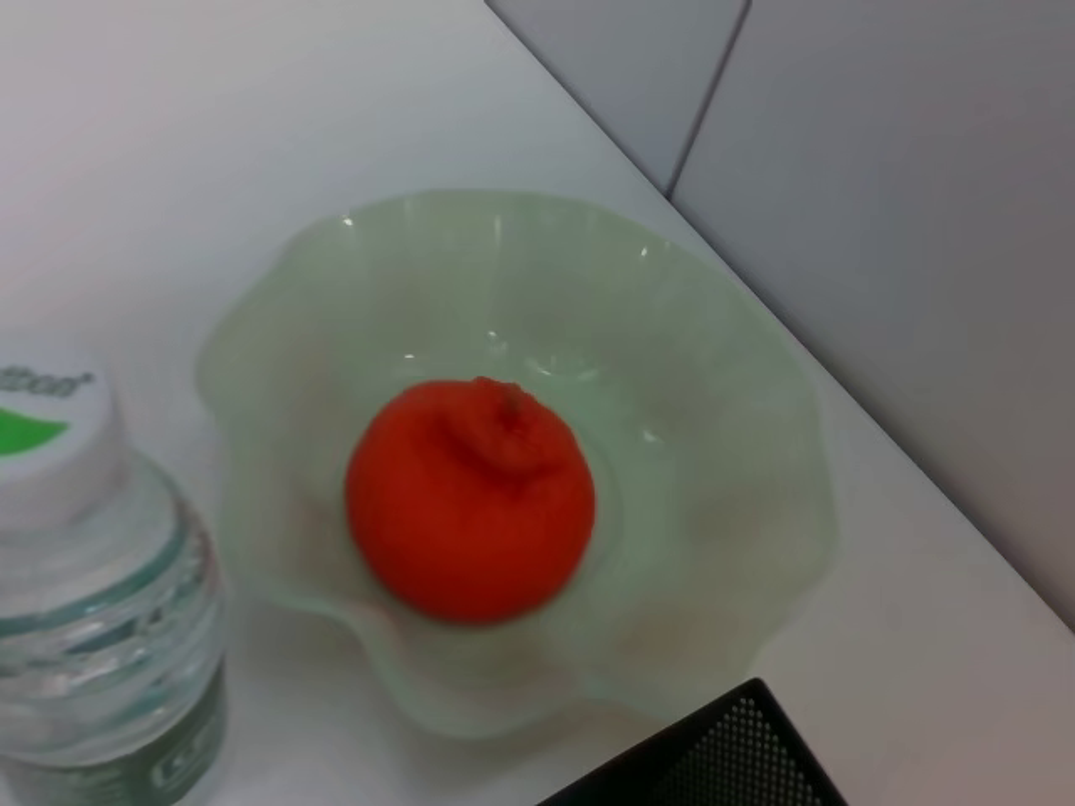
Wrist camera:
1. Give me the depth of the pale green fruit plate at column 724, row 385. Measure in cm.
Estimated at 41.0 centimeters.
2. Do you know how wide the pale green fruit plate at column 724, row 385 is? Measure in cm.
Somewhere near 22.1 centimeters.
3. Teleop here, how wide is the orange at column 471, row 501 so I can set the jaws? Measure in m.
That'd be about 0.085 meters.
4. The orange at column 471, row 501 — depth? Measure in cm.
That's 32.6 centimeters.
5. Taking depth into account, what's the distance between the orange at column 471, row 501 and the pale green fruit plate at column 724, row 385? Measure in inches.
I get 5.3 inches.
